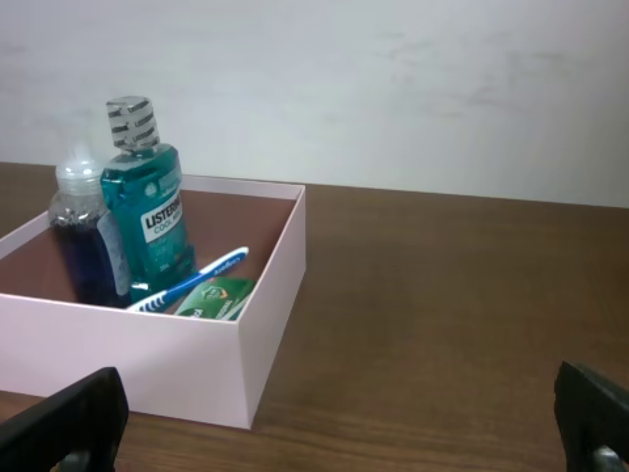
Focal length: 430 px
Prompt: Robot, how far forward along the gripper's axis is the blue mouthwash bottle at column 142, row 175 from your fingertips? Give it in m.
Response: About 0.239 m

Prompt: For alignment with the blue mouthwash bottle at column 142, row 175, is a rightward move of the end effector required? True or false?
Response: False

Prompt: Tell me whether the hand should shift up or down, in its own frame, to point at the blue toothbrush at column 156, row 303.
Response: Down

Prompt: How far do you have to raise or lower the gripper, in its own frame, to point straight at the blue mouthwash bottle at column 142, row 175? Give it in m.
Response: Down by 0.022 m

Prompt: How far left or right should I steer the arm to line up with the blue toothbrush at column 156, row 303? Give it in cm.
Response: Left by 14.5 cm

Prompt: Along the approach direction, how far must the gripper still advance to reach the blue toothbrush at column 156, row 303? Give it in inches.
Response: About 8.8 in

